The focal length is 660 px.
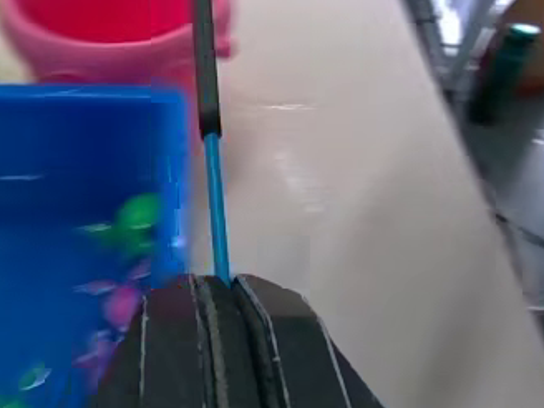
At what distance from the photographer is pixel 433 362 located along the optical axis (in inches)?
12.34

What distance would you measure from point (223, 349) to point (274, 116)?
0.363 m

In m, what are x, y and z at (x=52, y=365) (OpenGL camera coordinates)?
(-0.091, -0.067, -0.258)

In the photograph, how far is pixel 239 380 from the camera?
0.213 ft

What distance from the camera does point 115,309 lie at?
0.931ft

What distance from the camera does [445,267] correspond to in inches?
13.95

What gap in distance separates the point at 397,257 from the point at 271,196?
0.077 metres

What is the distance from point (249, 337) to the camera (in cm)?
7.2

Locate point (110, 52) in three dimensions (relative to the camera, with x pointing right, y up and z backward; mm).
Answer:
(-74, 69, -295)

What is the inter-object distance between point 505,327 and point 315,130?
164 millimetres

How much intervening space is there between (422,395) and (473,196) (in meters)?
0.140

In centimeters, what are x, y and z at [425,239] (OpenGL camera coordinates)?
(8.3, -2.0, -36.7)

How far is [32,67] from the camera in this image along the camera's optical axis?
1.008ft

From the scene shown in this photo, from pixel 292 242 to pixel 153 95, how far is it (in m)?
0.112

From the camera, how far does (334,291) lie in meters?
0.334

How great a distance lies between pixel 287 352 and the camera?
0.068m

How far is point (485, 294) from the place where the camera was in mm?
345

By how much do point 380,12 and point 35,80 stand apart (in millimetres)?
304
